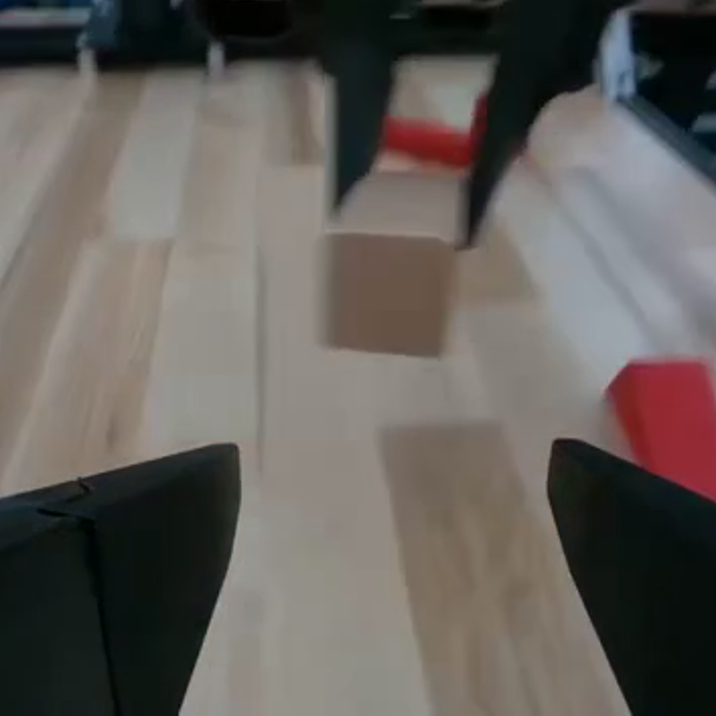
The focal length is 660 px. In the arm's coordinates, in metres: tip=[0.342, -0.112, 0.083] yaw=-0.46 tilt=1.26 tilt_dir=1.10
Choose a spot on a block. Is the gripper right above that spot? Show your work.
Block: pixel (390, 238)
Going straight down, the gripper lands: below the picture
Error right in the picture ~ 0.003 m
Error up in the picture ~ 0.055 m
Picture right, in the arm's axes = (cos(yaw), sin(yaw)) = (cos(-0.46), sin(-0.46)) = (0.896, -0.444)
Picture up, in the arm's axes = (-sin(yaw), cos(yaw)) = (0.444, 0.896)
Move = error right * picture right + error up * picture up = 0.003 * (0.896, -0.444) + 0.055 * (0.444, 0.896) = (0.027, 0.048) m
New position = tip + move = (0.342, -0.112) + (0.027, 0.048) = (0.369, -0.064) m
Distance to move = sqrt(0.027**2 + 0.048**2) = 0.055 m
Lined up (within 0.02 m)? 0.055 >= 0.02, so no
